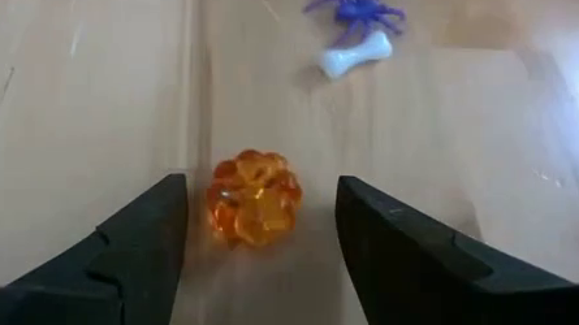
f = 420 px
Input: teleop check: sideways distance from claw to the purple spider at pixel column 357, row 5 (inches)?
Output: 1.4 in to the right.
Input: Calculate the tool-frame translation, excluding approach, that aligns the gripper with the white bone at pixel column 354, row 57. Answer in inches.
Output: 1.2 in to the right, then 1.2 in up.
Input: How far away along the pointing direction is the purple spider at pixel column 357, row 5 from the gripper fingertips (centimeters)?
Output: 5.7 cm.
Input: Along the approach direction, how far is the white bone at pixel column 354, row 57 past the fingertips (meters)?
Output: 0.038 m.
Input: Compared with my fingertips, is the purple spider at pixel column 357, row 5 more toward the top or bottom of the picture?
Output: Top.
